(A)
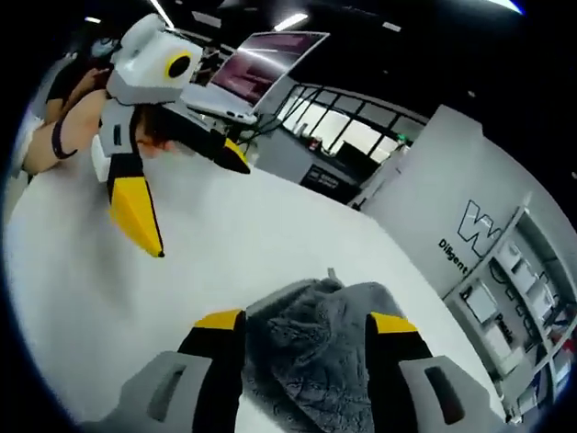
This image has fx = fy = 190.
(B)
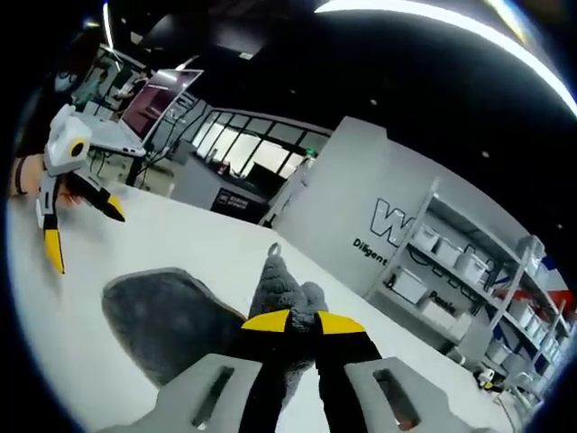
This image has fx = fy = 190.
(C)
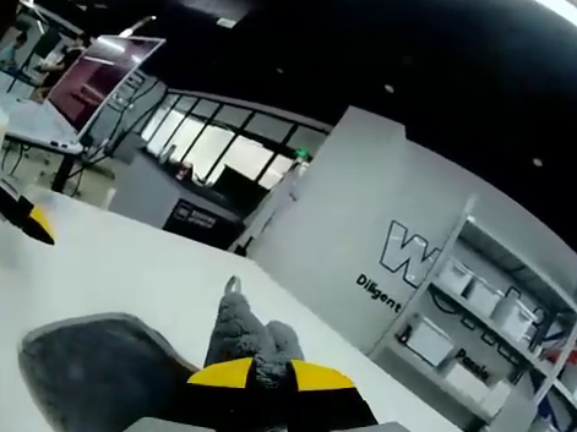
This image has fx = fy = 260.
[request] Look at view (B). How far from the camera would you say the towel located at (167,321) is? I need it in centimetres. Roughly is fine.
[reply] 16
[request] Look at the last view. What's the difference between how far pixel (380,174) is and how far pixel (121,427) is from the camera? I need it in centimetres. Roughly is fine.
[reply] 250
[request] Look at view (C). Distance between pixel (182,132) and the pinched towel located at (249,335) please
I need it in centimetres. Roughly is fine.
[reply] 566
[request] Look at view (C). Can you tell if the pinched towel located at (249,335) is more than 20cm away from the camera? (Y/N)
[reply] N.
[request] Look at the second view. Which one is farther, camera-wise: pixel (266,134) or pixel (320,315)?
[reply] pixel (266,134)
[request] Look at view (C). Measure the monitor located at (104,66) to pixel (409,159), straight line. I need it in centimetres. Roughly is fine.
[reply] 279
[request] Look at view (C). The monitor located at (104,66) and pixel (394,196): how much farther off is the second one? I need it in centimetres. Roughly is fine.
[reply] 216
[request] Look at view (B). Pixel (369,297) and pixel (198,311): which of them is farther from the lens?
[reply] pixel (369,297)
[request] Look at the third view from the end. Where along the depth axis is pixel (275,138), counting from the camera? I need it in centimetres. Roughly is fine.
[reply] 267
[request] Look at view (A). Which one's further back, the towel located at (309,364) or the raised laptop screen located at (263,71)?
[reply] raised laptop screen
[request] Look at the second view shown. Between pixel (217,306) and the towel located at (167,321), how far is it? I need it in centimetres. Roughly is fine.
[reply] 9
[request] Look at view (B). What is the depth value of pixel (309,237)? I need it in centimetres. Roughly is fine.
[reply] 267
